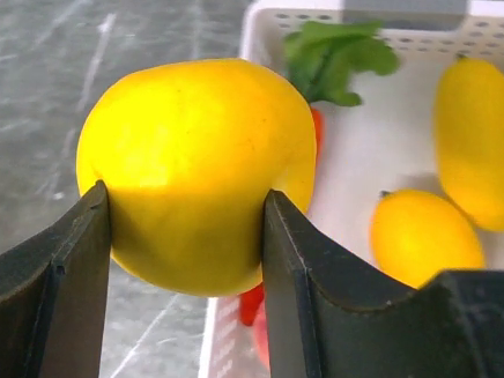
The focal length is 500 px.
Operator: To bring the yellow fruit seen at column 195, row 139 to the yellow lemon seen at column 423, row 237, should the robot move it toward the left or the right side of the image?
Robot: right
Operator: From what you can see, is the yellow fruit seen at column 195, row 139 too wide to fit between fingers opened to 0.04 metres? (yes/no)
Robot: yes
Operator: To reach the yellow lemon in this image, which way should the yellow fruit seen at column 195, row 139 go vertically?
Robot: down
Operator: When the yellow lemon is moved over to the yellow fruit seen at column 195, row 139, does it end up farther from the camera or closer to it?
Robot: closer
